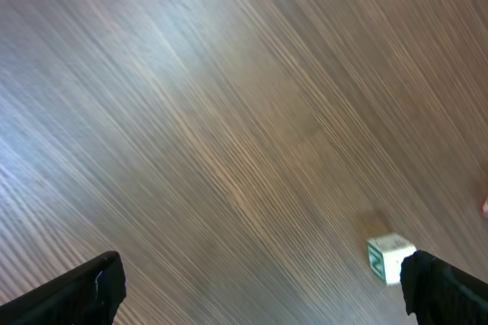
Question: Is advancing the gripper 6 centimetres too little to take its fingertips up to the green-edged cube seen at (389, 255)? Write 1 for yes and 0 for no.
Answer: 1

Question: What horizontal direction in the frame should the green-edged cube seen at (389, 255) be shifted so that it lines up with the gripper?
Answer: left

